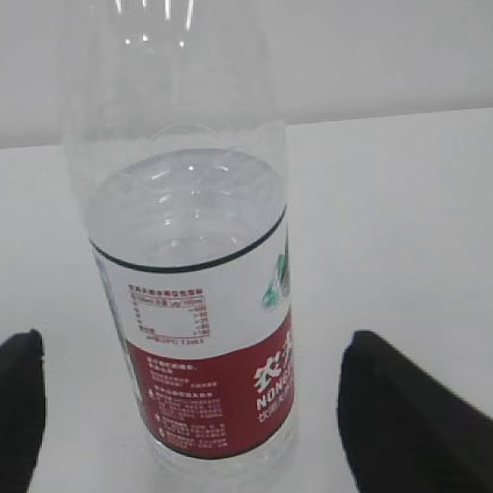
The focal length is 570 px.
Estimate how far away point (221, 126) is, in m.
0.484
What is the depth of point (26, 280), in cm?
35.6
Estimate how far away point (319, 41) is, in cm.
43.5
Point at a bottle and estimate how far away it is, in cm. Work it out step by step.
Position in the image: (218, 184)
Edge pixels: (89, 238), (286, 231)
Span in the image = √((286 - 89)² + (238 - 231)²) = 197 px
Actual span ≈ 5.7 cm
Distance from the camera = focal length · actual span / span in the image = 570 · 5.7 / 197 = 16.5 cm
